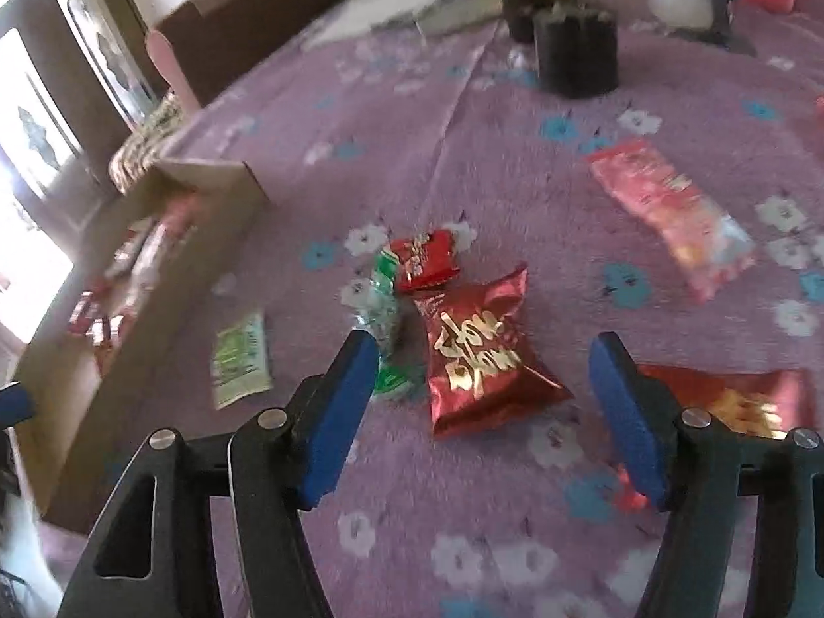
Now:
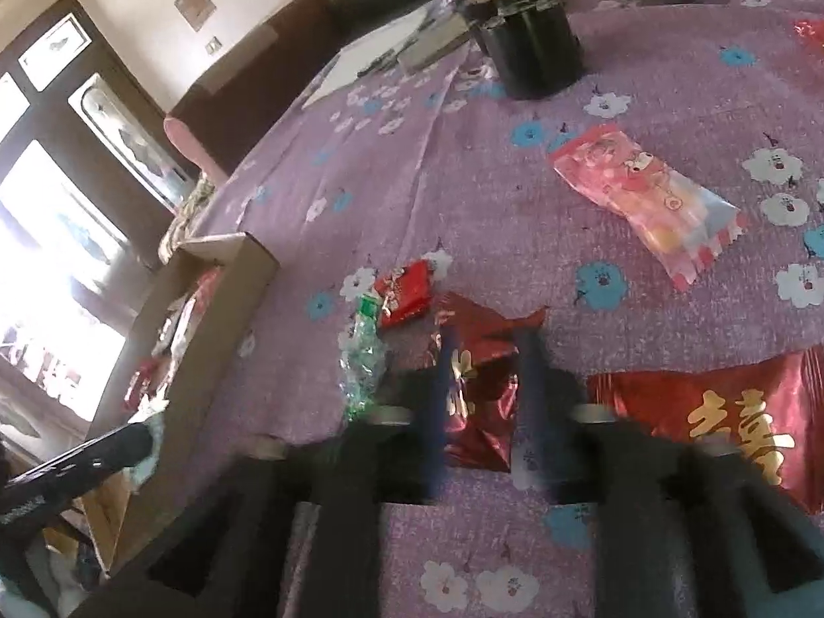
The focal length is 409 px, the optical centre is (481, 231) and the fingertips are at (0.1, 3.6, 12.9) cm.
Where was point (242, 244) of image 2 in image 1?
[239, 174]
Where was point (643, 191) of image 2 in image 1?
[678, 210]
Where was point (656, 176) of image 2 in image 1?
[692, 200]
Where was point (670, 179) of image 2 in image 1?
[703, 205]
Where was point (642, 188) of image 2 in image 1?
[678, 206]
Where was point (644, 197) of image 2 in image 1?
[679, 215]
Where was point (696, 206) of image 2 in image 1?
[720, 234]
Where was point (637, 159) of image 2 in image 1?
[675, 180]
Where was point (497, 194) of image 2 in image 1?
[526, 180]
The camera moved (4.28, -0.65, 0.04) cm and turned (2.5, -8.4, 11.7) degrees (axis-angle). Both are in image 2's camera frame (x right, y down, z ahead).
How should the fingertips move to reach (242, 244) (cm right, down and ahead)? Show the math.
Match in image 1: (239, 174)
Lens distortion: significant, but it mostly cancels in the depth
Without the rotation = (239, 174) rotated by (-2.5, 8.4, -11.7) degrees = (310, 236)
Disparity in x = 310 - 242 = 68 px
Pixels from centre = 310 - 481 = -171 px
Depth = (focal length * move right - pixels from centre * move ahead) / disparity = (409 * 4.28 - (-171) * 0.04) / 68 = (1750.52 - (-6.84)) / 68 = 1757.36 / 68 = 25.8 cm
Right of the camera ~ -17.1 cm
Down from the camera ~ 0.9 cm
From the fingertips = (right, down, depth) - fingertips = (-17.1, 0.9, 25.8) - (0.1, 3.6, 12.9) = (-17.2, -2.7, 12.9) cm
Between the fingers? no
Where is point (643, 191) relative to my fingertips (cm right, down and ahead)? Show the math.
Match in image 1: (678, 210)
Lens distortion: too large to triangulate
Estimated depth ~ 15.1 cm
Right of the camera ~ 6.4 cm
Down from the camera ~ -1.6 cm
From the fingertips = (right, down, depth) - fingertips = (6.4, -1.6, 15.1) - (0.1, 3.6, 12.9) = (6.3, -5.2, 2.2) cm
Between the fingers? no
